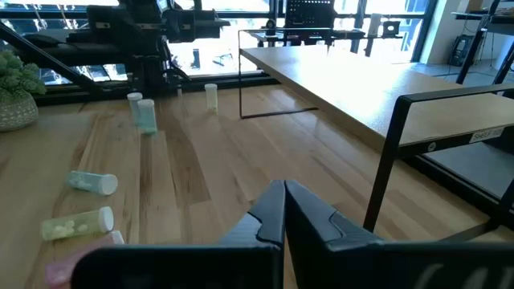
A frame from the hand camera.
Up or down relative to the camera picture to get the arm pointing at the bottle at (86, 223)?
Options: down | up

down

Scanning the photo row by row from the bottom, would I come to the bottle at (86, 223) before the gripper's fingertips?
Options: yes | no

yes

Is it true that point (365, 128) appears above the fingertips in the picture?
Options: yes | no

yes

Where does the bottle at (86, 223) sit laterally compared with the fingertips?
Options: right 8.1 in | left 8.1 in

left 8.1 in

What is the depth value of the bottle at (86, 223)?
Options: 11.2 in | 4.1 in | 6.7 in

11.2 in

